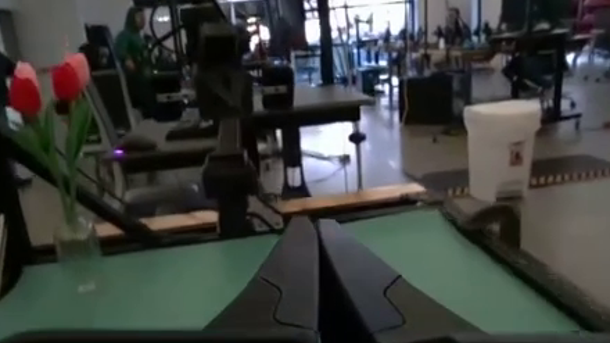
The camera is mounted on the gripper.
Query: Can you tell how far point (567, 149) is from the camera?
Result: 393.4 cm
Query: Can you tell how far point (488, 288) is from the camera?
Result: 59.8 cm
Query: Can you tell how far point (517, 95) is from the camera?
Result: 486.6 cm
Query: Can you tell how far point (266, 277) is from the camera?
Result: 7.5 cm
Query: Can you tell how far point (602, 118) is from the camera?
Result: 469.8 cm
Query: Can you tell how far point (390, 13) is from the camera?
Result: 537.4 cm
